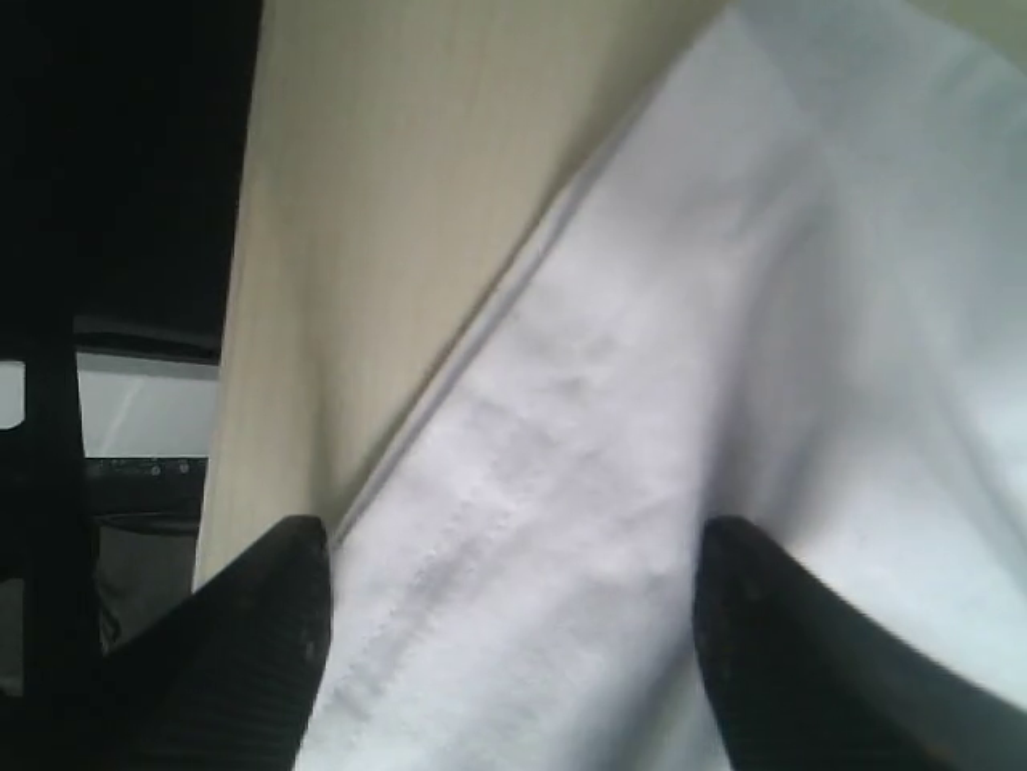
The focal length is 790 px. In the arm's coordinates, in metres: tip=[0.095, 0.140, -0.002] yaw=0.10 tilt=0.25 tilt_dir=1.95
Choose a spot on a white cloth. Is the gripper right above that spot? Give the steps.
White cloth: pixel (761, 320)
Where the gripper would land: (522, 561)
Gap right in the image ≈ 0.035 m
Gap up in the image ≈ 0.039 m
Image right, in the arm's axes = (cos(yaw), sin(yaw)) = (cos(0.10), sin(0.10)) = (0.995, 0.100)
Image up, in the arm's axes = (-sin(yaw), cos(yaw)) = (-0.100, 0.995)
Move = gap right * image right + gap up * image up = 0.035 * (0.995, 0.100) + 0.039 * (-0.100, 0.995) = (0.031, 0.042) m
Goal = tip + move = (0.095, 0.140) + (0.031, 0.042) = (0.126, 0.182) m
Distance to move = sqrt(0.031^2 + 0.042^2) = 0.052 m
Lined up (within 0.02 m)? 0.052 >= 0.02, so no
